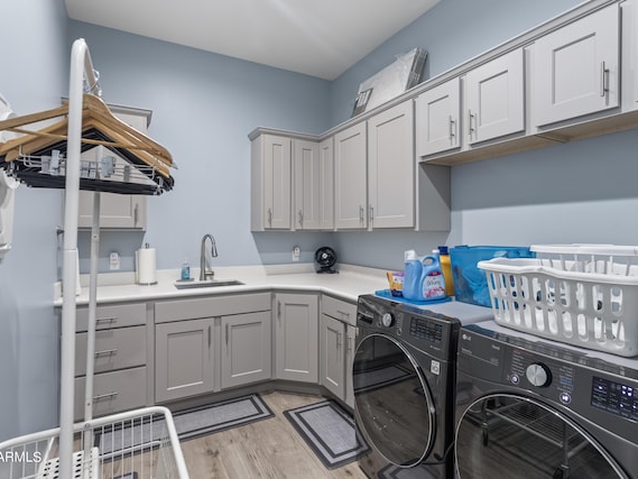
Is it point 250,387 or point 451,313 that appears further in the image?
point 250,387

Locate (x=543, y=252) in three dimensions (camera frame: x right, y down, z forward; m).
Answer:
(1.04, 0.06, 1.59)

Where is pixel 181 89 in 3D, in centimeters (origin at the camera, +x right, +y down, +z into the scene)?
(-120, -130, 298)

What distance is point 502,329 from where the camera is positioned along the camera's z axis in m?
1.32

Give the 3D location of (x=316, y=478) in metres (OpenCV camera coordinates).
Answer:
(-0.01, 1.24, 1.78)

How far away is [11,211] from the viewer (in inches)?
43.8

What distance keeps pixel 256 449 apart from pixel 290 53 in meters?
3.15

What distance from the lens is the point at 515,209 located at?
1966mm

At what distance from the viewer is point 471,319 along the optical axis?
148cm

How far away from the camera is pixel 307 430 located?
2.21 m

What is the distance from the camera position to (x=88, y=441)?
3.36 feet

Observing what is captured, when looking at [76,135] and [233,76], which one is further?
[233,76]

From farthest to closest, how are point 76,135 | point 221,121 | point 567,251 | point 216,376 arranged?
point 221,121 → point 216,376 → point 567,251 → point 76,135

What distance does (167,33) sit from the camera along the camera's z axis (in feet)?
9.23

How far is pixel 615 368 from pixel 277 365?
2.19 m

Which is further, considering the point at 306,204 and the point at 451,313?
the point at 306,204

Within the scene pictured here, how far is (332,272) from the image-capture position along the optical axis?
3.46 meters

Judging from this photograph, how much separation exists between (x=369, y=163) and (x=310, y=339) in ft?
4.67

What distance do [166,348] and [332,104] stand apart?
9.35ft

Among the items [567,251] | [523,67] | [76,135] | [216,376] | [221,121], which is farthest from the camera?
[221,121]

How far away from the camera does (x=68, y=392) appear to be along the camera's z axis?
64 cm

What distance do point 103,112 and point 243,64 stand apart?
2.85 meters

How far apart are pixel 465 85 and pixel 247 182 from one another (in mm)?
2058
